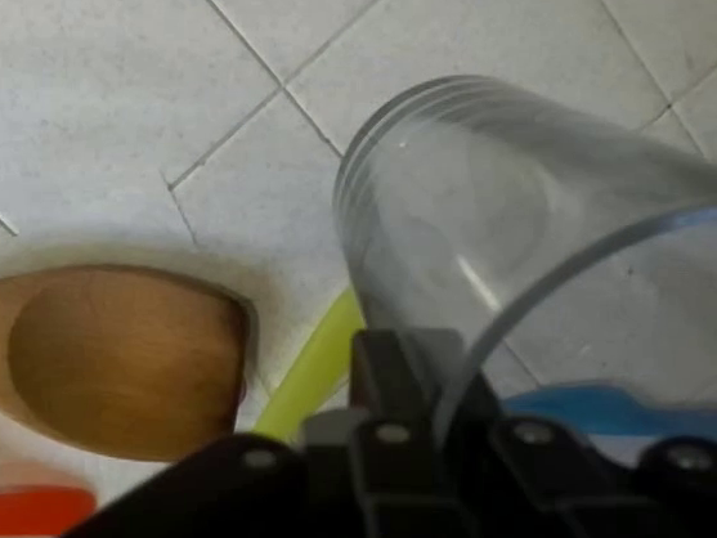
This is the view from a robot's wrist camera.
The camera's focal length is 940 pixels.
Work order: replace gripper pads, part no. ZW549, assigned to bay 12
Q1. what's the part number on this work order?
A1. ZW549

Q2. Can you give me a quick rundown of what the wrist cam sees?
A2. A clear, cup-like container is in or near the dark gripper at the bottom, over a pale tiled surface. A brown wooden piece with a scooped hollow, like a spoon head, is at the left. There are also yellow-green, blue and red items partly in view.

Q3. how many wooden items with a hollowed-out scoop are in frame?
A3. There is one.

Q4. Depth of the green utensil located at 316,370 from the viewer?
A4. 14.7 inches

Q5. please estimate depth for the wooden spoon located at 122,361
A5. 13.2 inches

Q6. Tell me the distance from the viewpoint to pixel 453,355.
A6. 6.2 inches

